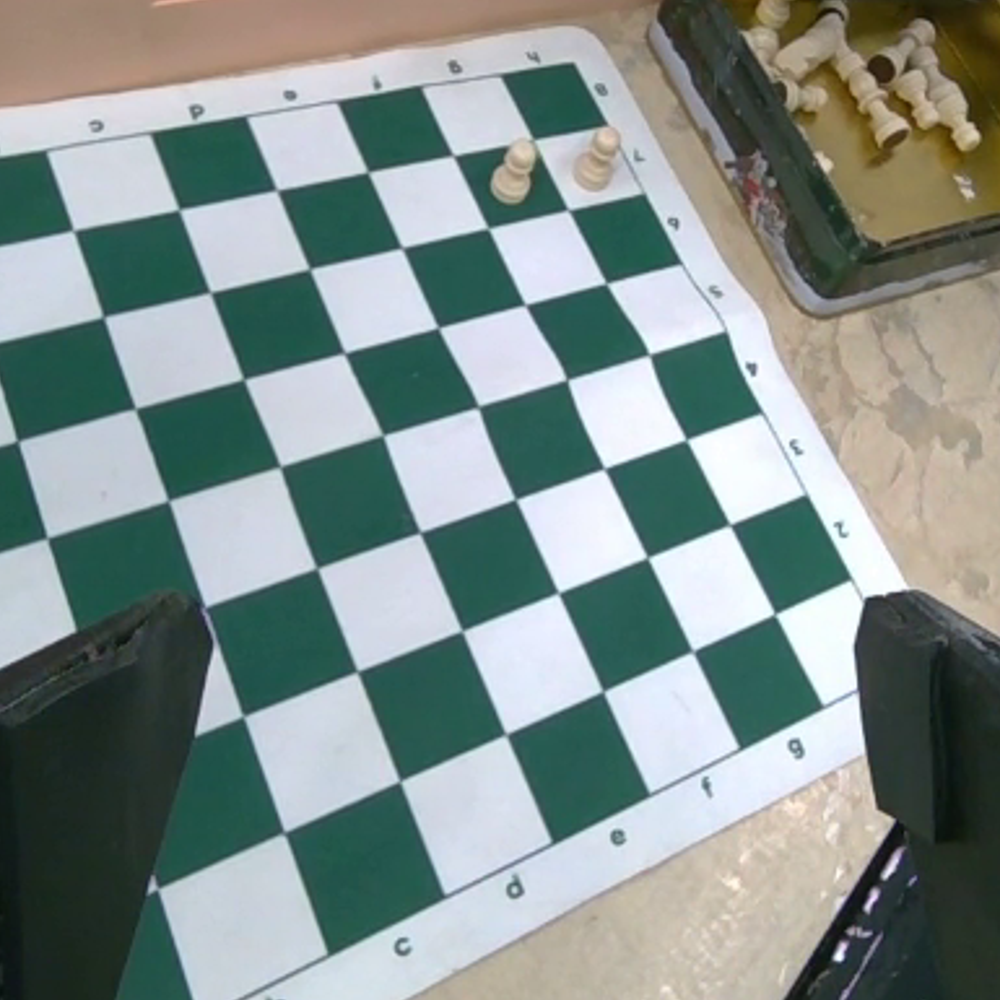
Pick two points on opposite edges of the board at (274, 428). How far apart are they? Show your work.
Actual span ≈ 33.2 cm
Endpoints: (100, 100), (538, 923)
Apparent span = √((538 − 100)² + (923 − 100)²) = 932 px
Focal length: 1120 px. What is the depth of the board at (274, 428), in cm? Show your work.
Distance = focal length × actual span ÷ apparent span = 1120 × 33.2 ÷ 932 = 39.9 cm
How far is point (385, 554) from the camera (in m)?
0.375
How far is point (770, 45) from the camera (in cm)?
52.0
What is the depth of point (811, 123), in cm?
52.8
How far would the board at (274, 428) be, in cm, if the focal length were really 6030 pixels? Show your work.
Distance = focal length × actual span ÷ apparent span = 6030 × 33.2 ÷ 932 = 214.8 cm
